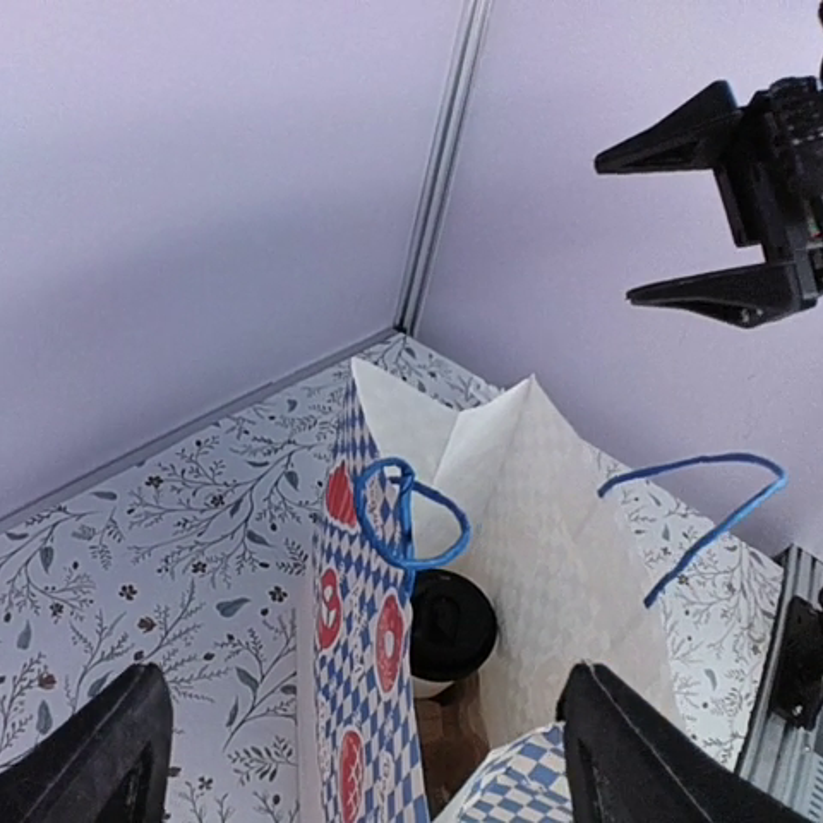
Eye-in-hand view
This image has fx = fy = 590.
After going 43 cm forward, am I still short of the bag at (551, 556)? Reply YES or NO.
NO.
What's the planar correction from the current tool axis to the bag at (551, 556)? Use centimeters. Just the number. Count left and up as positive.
(-11.5, -14.8)
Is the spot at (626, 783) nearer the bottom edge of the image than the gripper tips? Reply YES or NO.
YES.
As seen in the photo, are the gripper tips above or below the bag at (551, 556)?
Below.
